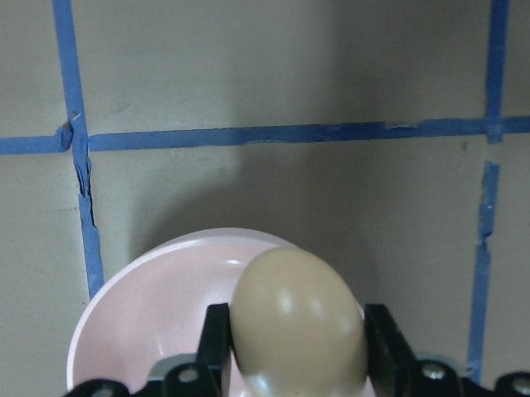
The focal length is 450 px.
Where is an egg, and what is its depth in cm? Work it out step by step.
Pixel: (295, 315)
Opposite edges: (231, 325), (363, 325)
Size in the image = 363 - 231 = 132 px
Actual size ~ 3.9 cm
Distance = focal length * actual size / size in the image = 450 * 3.9 / 132 = 13.3 cm
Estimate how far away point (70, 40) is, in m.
0.248
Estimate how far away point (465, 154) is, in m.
0.265
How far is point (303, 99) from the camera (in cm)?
25.7
